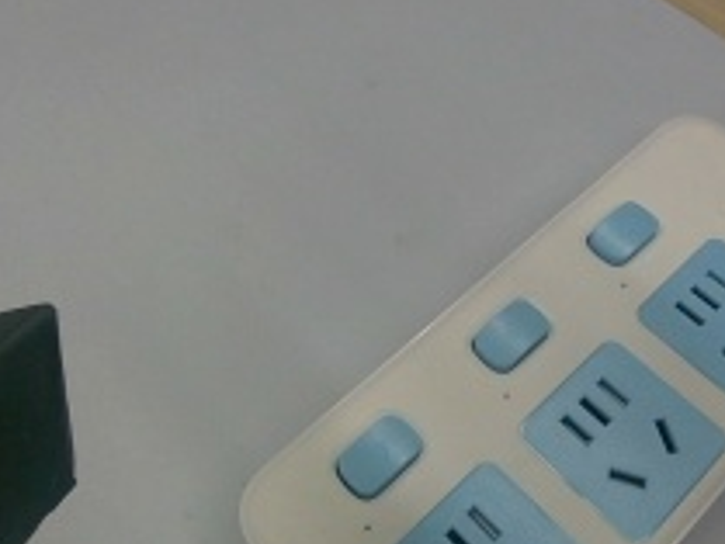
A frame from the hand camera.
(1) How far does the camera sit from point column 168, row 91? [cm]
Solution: 25.4 centimetres
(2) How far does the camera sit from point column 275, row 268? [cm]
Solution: 21.8 centimetres
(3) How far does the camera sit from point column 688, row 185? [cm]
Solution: 19.5 centimetres
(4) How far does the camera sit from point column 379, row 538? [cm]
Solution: 15.1 centimetres
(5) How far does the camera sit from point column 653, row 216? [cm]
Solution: 19.0 centimetres
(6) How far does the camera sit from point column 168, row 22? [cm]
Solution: 27.1 centimetres
